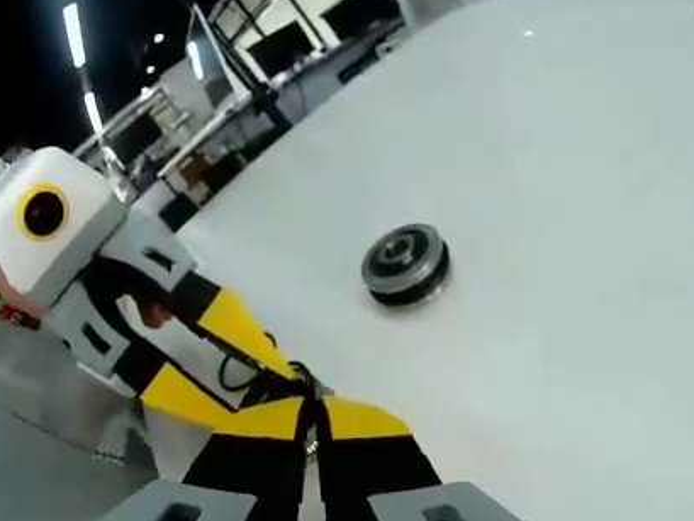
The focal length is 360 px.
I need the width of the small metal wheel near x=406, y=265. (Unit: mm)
Best guess: 40 mm.
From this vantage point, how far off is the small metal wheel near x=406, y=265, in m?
0.151 m from the camera.
